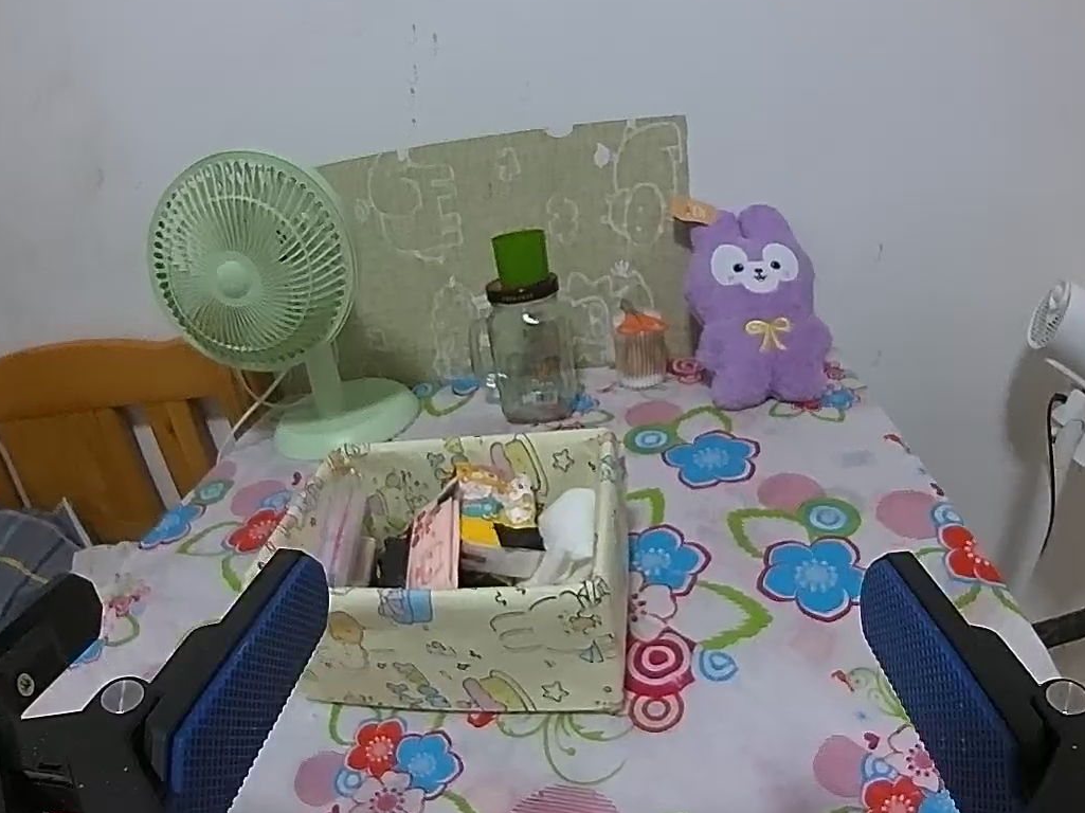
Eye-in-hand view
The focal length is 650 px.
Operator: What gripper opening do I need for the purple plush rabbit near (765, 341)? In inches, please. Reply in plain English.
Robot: About 4.7 inches across.
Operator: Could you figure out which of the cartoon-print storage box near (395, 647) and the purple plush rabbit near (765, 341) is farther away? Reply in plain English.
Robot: the purple plush rabbit
